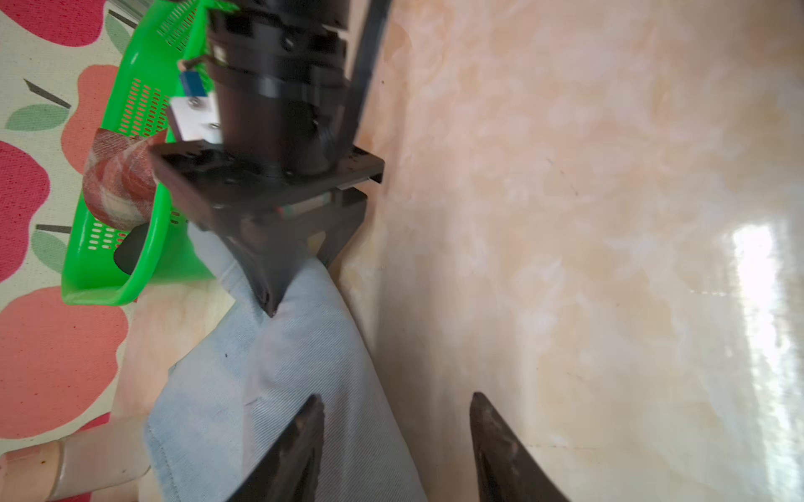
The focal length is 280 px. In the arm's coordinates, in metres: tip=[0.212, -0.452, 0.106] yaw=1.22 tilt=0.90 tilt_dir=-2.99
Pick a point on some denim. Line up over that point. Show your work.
Denim: pixel (260, 391)
Spot straight below the gripper: (476, 374)
Offset right in the picture ≈ -0.081 m
Offset up in the picture ≈ -0.003 m
Picture right, in the arm's axes = (cos(yaw), sin(yaw)) = (cos(1.22), sin(1.22)) = (0.344, 0.939)
Picture up, in the arm's axes = (-sin(yaw), cos(yaw)) = (-0.939, 0.344)
Move = offset right × picture right + offset up × picture up = -0.081 × (0.344, 0.939) + (-0.003) × (-0.939, 0.344) = (-0.025, -0.077) m
New position = tip + move = (0.212, -0.452) + (-0.025, -0.077) = (0.187, -0.529) m
Length of the move = √((-0.025)² + (-0.077)²) = 0.081 m
Lined up already (within 0.02 m)? 0.081 ≥ 0.02, so no
